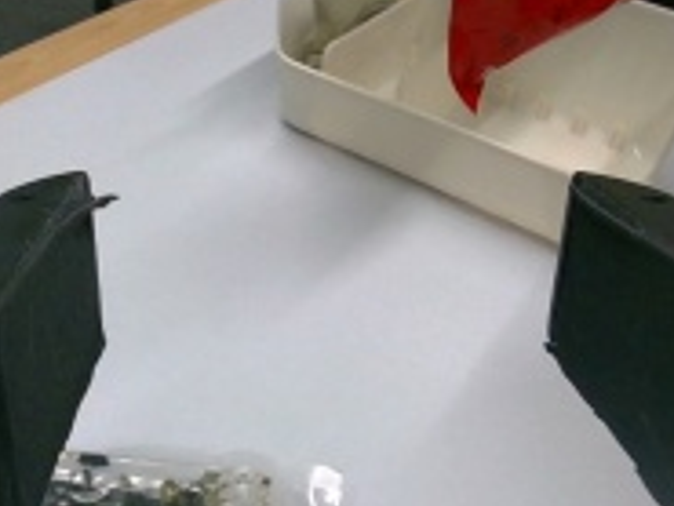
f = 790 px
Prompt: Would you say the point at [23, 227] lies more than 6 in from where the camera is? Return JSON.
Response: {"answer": false}

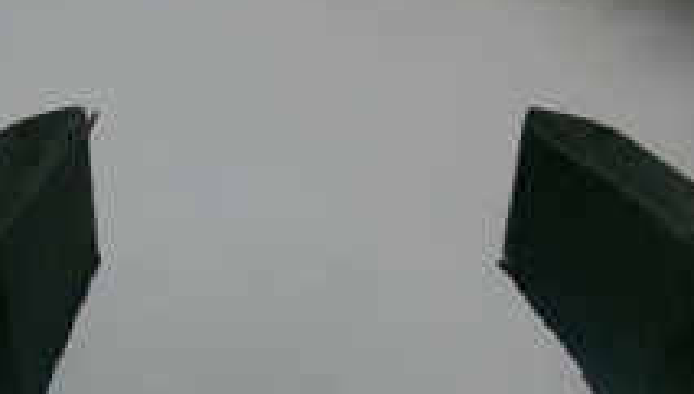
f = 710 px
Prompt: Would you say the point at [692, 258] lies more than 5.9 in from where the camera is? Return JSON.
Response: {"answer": false}

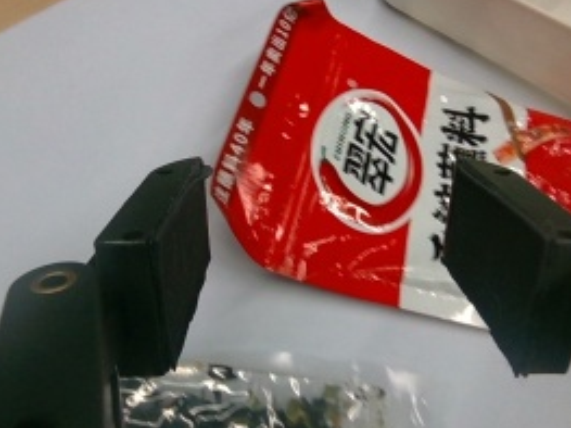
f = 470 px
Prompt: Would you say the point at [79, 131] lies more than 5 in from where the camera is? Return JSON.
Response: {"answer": true}

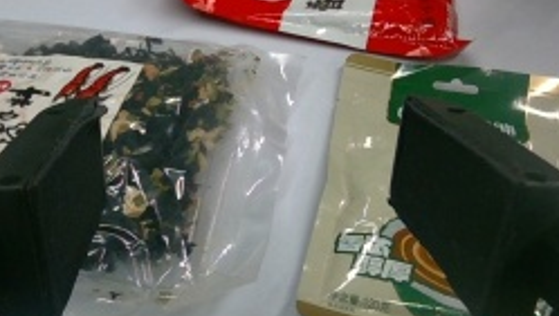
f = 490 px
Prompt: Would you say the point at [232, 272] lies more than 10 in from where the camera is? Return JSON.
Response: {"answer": false}

